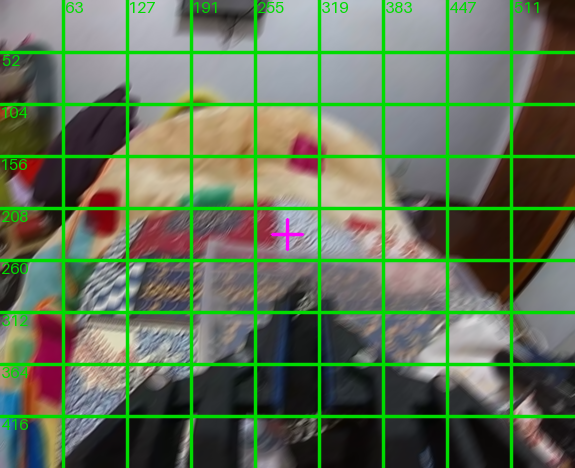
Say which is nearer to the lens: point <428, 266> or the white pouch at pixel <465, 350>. the white pouch at pixel <465, 350>
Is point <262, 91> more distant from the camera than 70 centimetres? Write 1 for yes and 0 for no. 1
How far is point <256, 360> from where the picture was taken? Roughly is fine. 8 centimetres
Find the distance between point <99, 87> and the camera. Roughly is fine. 103 centimetres
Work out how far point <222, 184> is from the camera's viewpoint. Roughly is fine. 53 centimetres
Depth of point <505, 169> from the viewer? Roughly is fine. 156 centimetres
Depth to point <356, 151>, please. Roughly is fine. 69 centimetres
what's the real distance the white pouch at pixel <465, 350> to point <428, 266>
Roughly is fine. 12 centimetres
